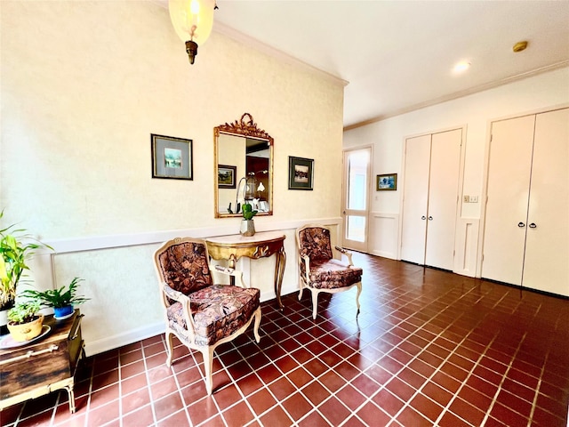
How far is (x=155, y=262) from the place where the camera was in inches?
70.7

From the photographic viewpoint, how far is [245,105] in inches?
102

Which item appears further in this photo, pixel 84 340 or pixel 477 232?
pixel 477 232

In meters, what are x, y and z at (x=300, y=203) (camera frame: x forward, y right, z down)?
(3.16, 0.21, -0.14)

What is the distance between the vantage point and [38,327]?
1.38m

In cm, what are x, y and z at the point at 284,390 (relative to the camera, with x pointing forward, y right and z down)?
(156, 0, 116)

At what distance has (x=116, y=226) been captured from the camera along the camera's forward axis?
1.93 m

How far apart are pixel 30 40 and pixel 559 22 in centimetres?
440

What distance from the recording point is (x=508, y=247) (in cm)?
340

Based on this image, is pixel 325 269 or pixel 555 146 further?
pixel 555 146

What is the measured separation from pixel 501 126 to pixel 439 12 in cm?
222

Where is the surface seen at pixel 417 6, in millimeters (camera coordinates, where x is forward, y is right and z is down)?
(2064, 1161, -1806)

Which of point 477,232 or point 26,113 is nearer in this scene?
point 26,113

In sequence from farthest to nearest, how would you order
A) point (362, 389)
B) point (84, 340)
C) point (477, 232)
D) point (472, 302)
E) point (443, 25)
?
point (477, 232) > point (472, 302) > point (443, 25) > point (84, 340) > point (362, 389)

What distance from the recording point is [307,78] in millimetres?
3066

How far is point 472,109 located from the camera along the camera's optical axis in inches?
145

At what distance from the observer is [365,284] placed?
344 cm

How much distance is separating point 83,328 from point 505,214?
5107mm

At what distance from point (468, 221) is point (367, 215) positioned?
1846 mm

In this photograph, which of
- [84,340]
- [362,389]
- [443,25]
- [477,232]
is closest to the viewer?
[362,389]

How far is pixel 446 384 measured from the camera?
1612mm

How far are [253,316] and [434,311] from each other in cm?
205

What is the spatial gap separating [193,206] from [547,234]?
440 cm
